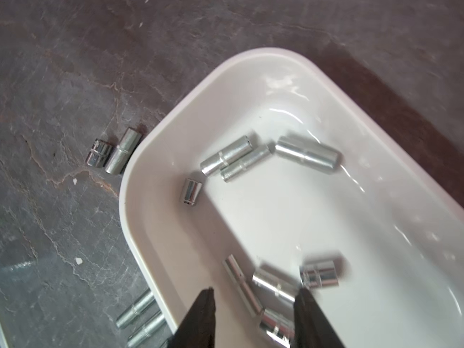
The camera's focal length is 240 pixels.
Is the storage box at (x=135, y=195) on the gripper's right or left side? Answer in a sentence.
For alignment with the storage box at (x=135, y=195), the direction of travel is left.
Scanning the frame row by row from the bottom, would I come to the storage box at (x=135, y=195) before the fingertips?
No.
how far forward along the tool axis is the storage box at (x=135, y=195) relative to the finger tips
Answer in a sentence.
The gripper's remaining advance to be level with the storage box at (x=135, y=195) is 9.2 cm.
